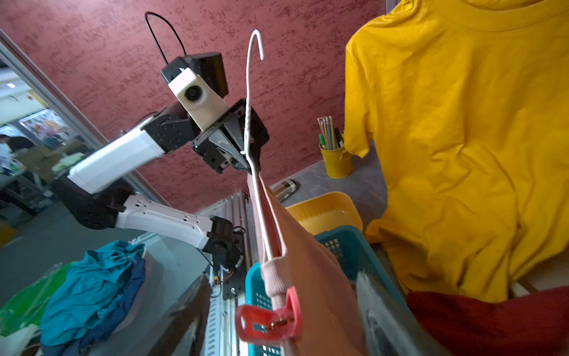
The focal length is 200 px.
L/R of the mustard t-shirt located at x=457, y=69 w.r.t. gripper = right
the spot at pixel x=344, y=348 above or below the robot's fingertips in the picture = below
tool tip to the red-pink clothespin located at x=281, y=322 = 0.6 inches
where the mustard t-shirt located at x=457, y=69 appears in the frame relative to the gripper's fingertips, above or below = above
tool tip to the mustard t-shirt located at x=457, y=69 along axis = 11.4 inches
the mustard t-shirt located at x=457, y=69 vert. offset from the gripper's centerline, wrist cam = 3.3 inches up
